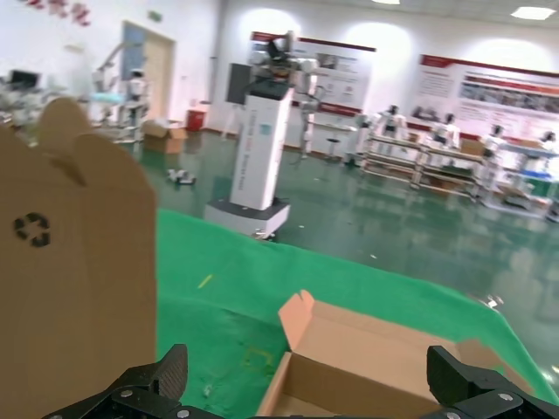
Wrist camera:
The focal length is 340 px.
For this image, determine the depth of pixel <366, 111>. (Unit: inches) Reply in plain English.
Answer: The distance between the lens and pixel <366, 111> is 236.8 in.
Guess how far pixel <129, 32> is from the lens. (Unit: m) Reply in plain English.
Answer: Pixel <129, 32> is at a depth of 5.273 m.
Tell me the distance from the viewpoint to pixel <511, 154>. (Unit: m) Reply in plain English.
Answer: From the viewpoint of this photo, pixel <511, 154> is 5.041 m away.
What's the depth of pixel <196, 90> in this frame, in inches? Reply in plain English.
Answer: The z-distance from the camera to pixel <196, 90> is 261.8 in.
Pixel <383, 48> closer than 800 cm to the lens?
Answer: Yes.
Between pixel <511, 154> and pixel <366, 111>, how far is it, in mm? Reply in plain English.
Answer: The real-world distance between pixel <366, 111> and pixel <511, 154> is approximately 2343 mm.
